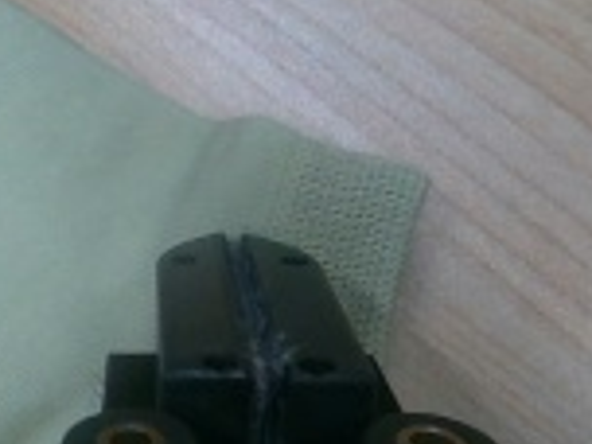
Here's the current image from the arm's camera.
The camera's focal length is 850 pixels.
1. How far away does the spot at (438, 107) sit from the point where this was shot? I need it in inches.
~5.0 inches
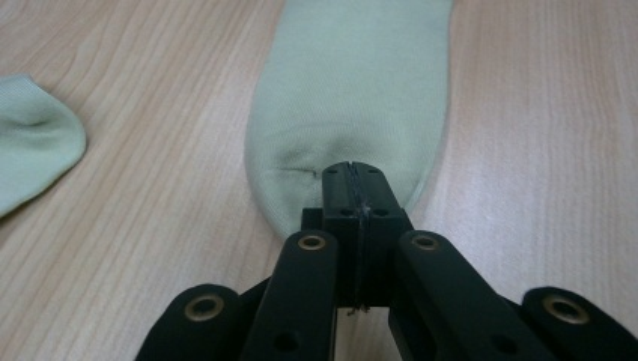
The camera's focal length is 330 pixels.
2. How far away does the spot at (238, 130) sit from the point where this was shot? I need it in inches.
~5.2 inches
